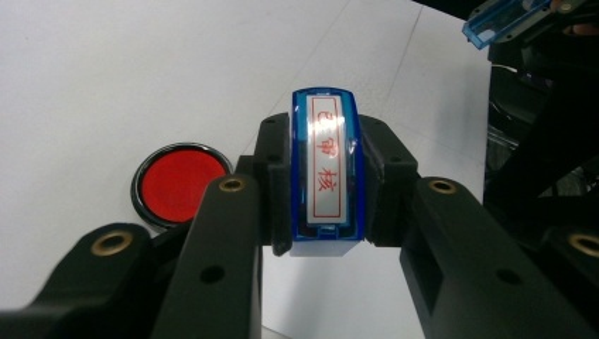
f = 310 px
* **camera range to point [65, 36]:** 0.276 metres
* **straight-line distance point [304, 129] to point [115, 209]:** 0.165 metres
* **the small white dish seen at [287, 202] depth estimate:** no small white dish in view
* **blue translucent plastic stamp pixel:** [327, 170]
